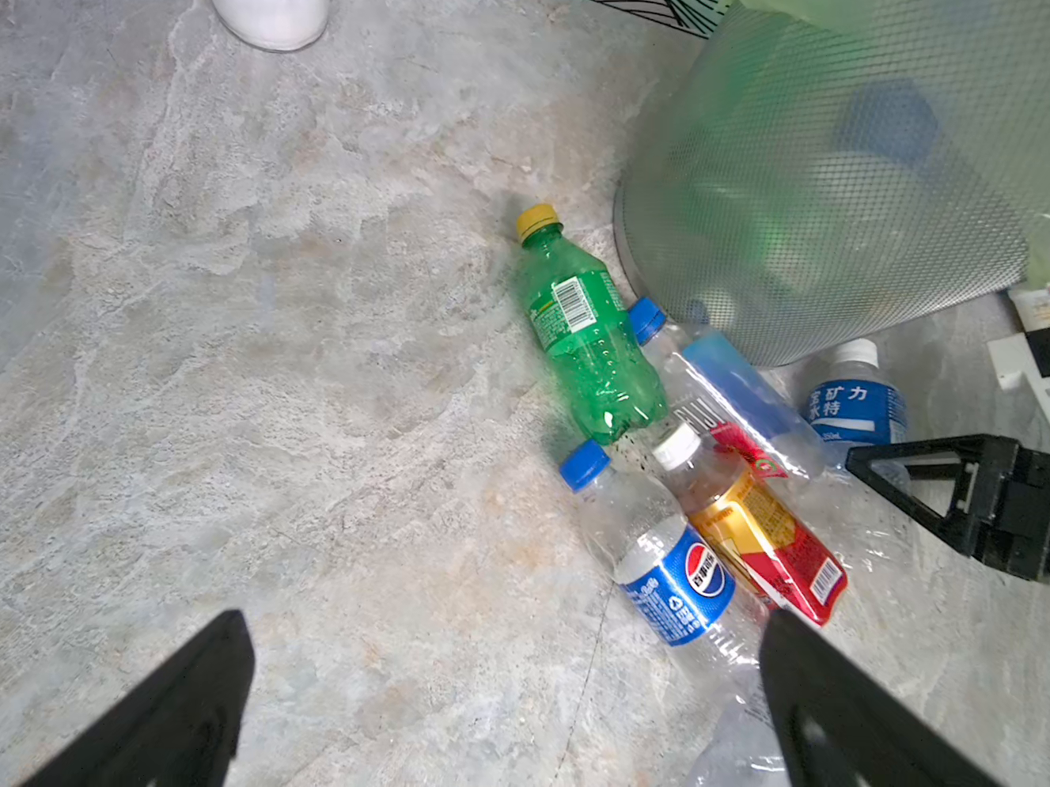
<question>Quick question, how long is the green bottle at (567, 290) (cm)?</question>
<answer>Around 15.4 cm long.</answer>
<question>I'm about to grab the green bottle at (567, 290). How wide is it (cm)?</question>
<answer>Looks like 5.8 cm.</answer>
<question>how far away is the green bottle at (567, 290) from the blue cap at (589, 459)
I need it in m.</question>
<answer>Roughly 0.099 m in a straight line.</answer>
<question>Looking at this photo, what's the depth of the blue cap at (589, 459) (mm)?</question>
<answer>Depth: 328 mm.</answer>
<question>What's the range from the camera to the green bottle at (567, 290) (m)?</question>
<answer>I'd estimate 0.343 m.</answer>
